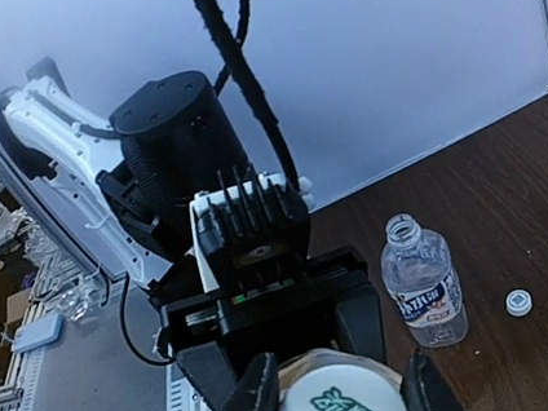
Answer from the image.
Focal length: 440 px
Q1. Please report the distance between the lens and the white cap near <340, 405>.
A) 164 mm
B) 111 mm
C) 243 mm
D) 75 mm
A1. D

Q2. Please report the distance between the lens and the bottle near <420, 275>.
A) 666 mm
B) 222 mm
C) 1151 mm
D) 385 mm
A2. D

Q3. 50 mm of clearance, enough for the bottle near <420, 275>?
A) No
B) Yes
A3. A

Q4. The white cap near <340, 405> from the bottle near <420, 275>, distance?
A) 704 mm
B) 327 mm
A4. B

